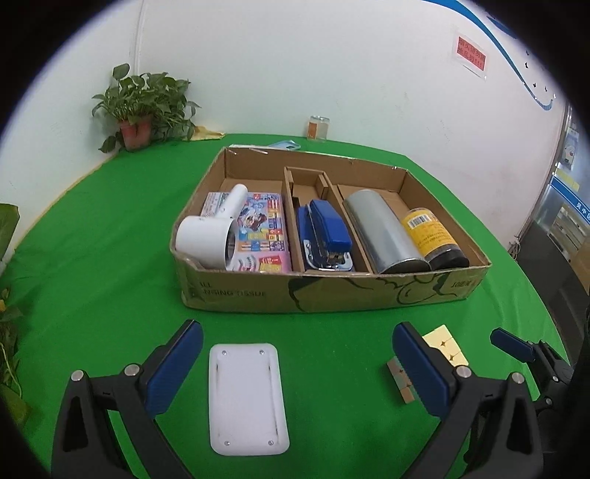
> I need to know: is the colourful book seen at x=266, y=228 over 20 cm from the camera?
yep
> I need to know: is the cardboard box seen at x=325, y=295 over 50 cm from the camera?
nope
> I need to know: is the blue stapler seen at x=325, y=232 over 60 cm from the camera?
nope
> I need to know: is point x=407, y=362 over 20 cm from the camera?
nope
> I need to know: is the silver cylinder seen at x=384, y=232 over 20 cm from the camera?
yep
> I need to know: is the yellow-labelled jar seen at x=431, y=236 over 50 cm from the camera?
nope
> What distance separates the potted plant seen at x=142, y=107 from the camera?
59.1 cm
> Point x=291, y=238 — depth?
27.1 cm
